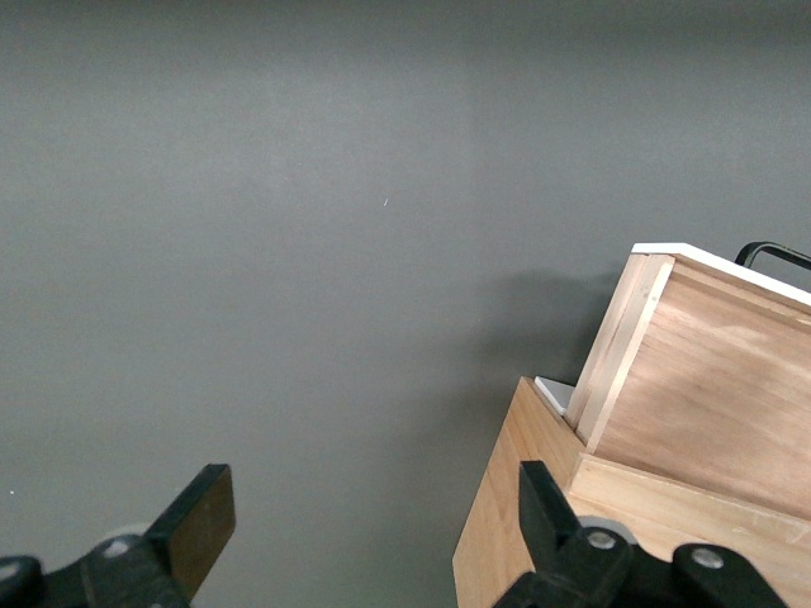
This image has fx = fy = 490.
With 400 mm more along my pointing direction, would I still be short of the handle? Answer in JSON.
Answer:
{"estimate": false}
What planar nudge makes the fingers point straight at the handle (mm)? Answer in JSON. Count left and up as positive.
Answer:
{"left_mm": -327, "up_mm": 91}
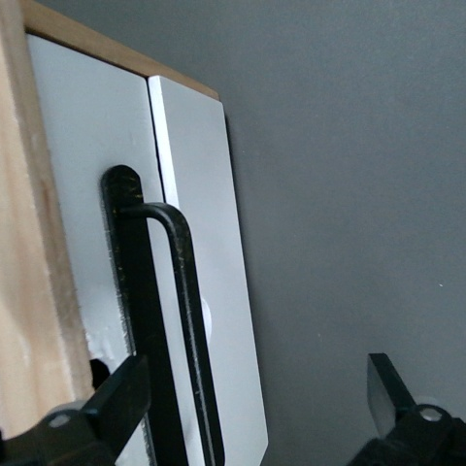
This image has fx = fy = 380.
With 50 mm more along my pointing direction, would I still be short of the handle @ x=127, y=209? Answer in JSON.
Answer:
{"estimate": false}
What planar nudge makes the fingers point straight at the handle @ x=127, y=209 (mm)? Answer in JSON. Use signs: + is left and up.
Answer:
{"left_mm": 68, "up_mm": 74}
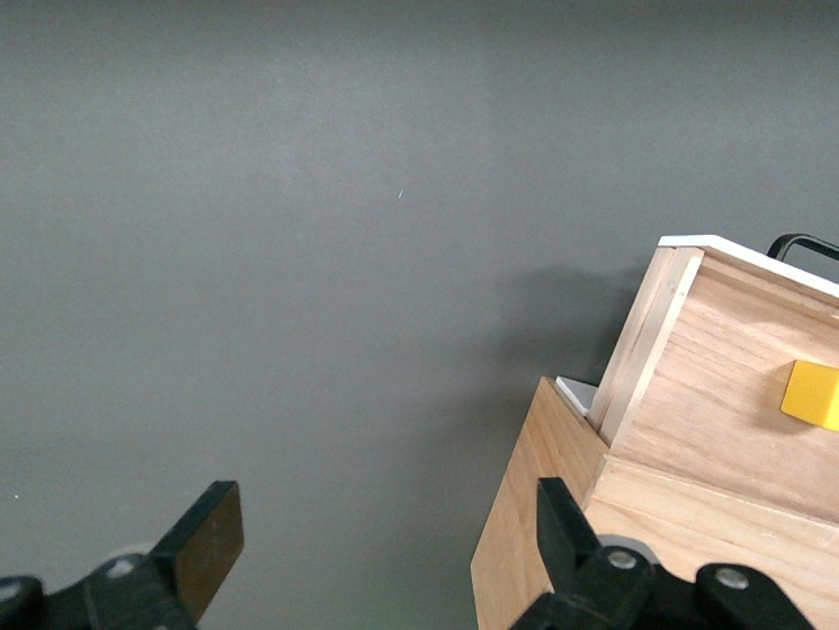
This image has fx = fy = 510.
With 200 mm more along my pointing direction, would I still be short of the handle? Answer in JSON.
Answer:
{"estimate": true}
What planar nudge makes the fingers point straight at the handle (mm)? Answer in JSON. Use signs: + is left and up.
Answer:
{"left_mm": -301, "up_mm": 98}
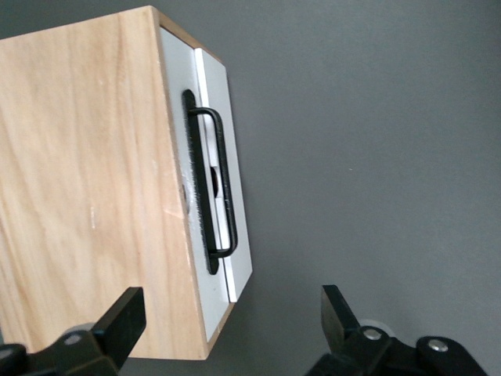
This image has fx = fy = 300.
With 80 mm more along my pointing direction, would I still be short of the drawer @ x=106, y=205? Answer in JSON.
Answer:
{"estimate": true}
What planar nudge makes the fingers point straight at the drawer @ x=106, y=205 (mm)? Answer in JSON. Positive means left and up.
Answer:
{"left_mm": 136, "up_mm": 36}
